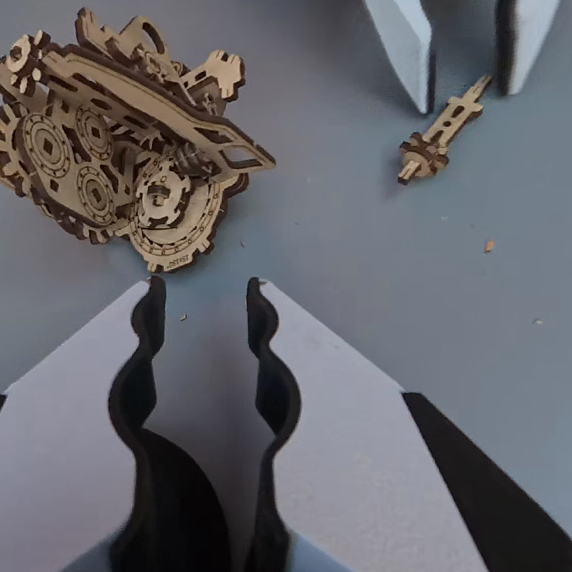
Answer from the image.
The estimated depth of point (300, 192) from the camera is 0.202m.
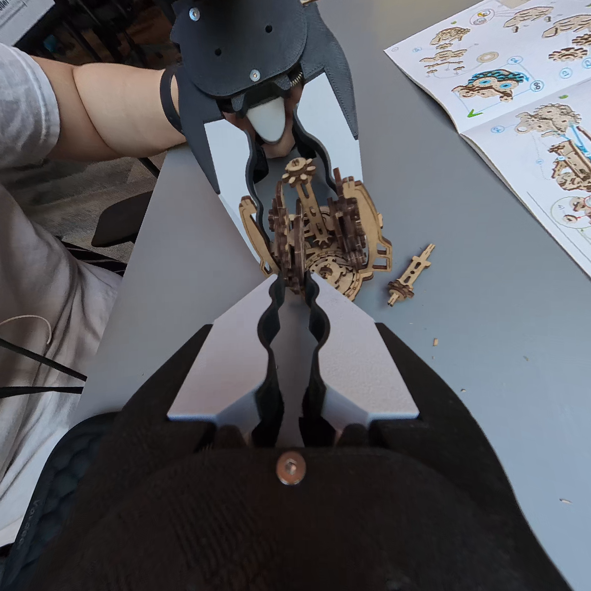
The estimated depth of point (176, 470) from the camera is 0.050m.
